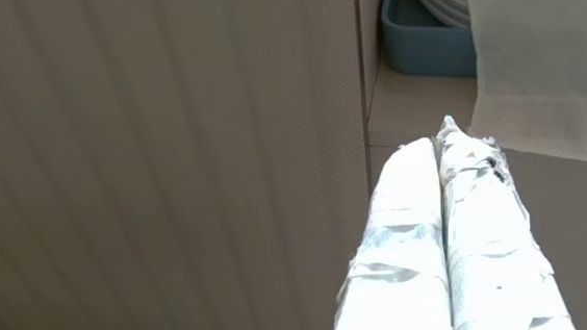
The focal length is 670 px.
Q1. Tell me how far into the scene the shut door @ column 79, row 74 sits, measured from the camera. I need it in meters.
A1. The shut door @ column 79, row 74 sits about 0.454 meters away.

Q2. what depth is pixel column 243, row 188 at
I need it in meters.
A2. 0.498 meters from the camera.

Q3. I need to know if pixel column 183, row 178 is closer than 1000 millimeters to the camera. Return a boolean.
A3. true

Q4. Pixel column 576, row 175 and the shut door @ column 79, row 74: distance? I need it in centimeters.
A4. roughly 33.5 centimeters

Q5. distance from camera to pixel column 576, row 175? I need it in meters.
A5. 0.436 meters.

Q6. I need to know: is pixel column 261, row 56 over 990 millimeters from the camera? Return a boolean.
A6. false

